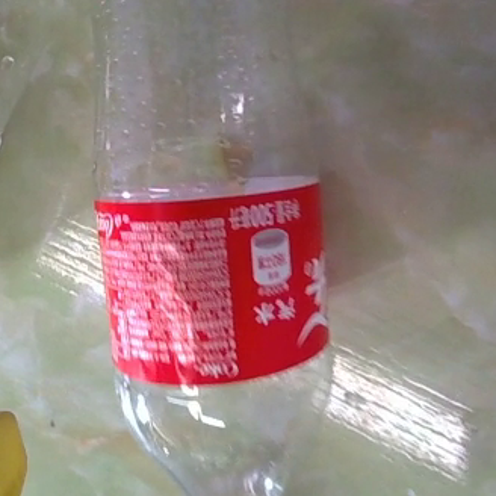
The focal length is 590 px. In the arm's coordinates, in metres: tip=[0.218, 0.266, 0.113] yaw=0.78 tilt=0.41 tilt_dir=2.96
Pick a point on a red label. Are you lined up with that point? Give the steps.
Red label: pixel (213, 279)
Going straight down, the gripper lands at: (352, 283)
Offset right in the image: about -0.025 m
Offset up in the image: about 0.015 m
Image right, in the arm's axes = (cos(yaw), sin(yaw)) = (cos(0.78), sin(0.78)) = (0.711, 0.703)
Image up, in the arm's axes = (-sin(yaw), cos(yaw)) = (-0.703, 0.711)
Move = offset right * image right + offset up * image up = -0.025 * (0.711, 0.703) + 0.015 * (-0.703, 0.711) = (-0.028, -0.007) m
New position = tip + move = (0.218, 0.266) + (-0.028, -0.007) = (0.190, 0.259) m
Distance to move = sqrt((-0.028)^2 + (-0.007)^2) = 0.029 m
Lined up (within 0.02 m)? 0.029 >= 0.02, so no
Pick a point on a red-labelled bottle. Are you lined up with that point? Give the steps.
Red-labelled bottle: pixel (207, 206)
Going straight down, the gripper lands at: (352, 283)
Offset right in the image: about -0.026 m
Offset up in the image: about 0.032 m
Image right, in the arm's axes = (cos(yaw), sin(yaw)) = (cos(0.78), sin(0.78)) = (0.711, 0.703)
Image up, in the arm's axes = (-sin(yaw), cos(yaw)) = (-0.703, 0.711)
Move = offset right * image right + offset up * image up = -0.026 * (0.711, 0.703) + 0.032 * (-0.703, 0.711) = (-0.041, 0.004) m
New position = tip + move = (0.218, 0.266) + (-0.041, 0.004) = (0.177, 0.270) m
Distance to move = sqrt((-0.041)^2 + 0.004^2) = 0.041 m
Lined up (within 0.02 m)? 0.041 >= 0.02, so no
